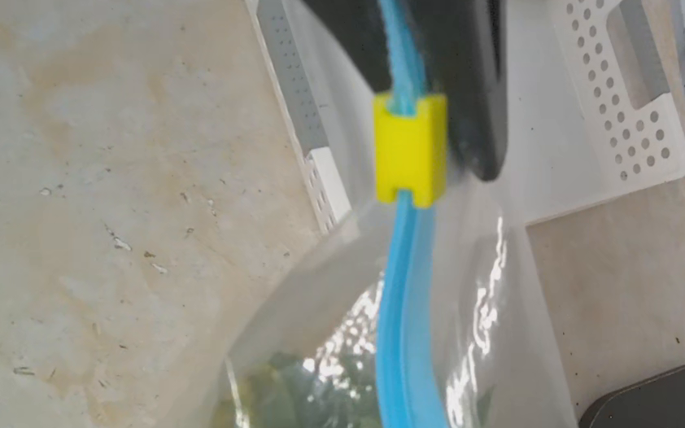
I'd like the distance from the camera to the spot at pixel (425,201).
Roughly 85 mm.
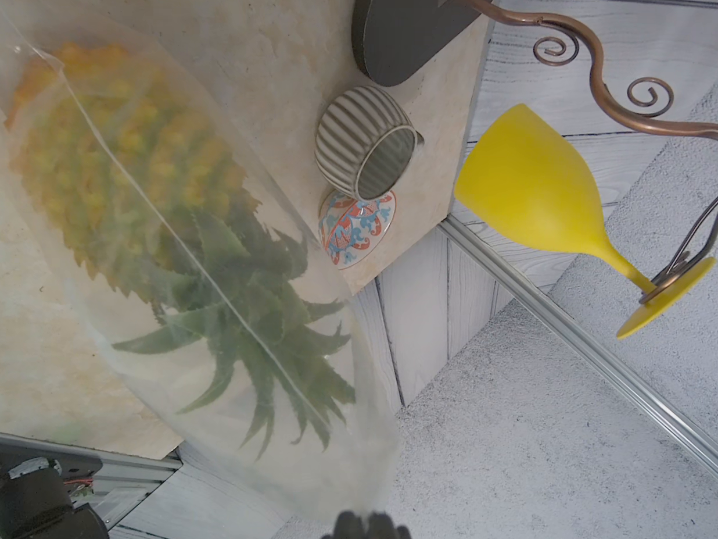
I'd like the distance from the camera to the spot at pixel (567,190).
Roughly 269 mm.
